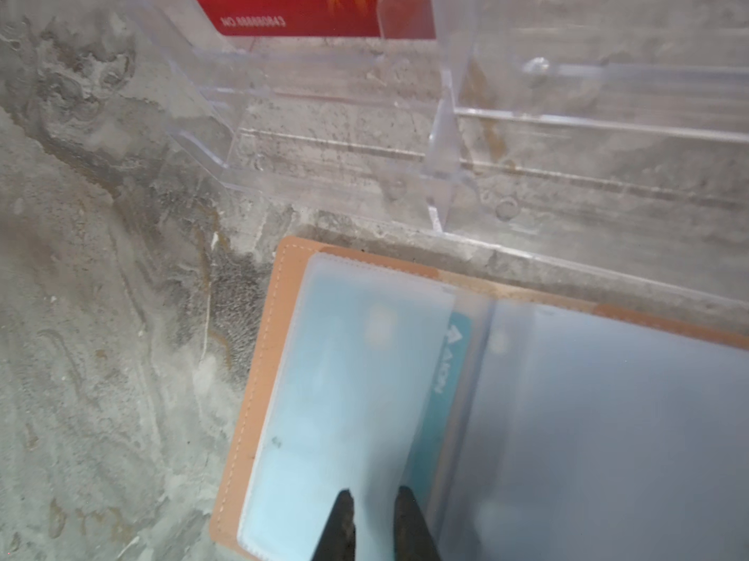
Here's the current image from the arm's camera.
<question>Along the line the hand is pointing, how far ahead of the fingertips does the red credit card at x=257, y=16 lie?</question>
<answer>3.2 in</answer>
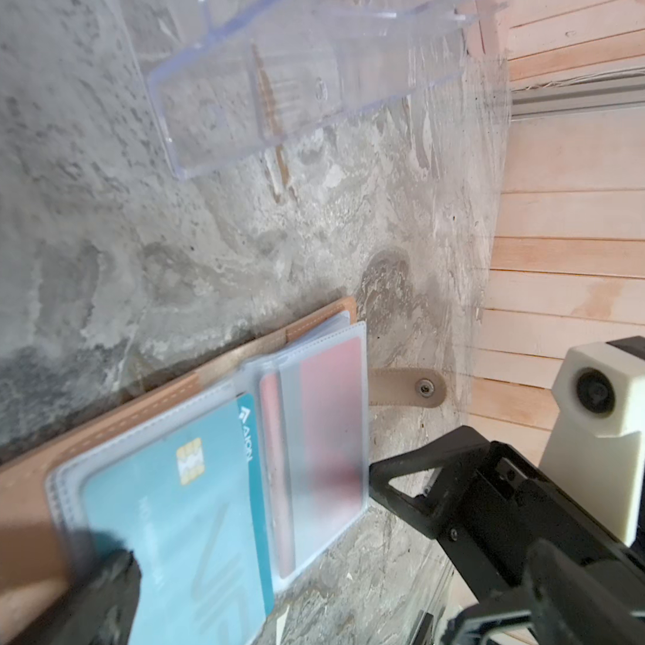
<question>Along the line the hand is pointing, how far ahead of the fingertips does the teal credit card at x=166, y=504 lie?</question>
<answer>0.6 in</answer>
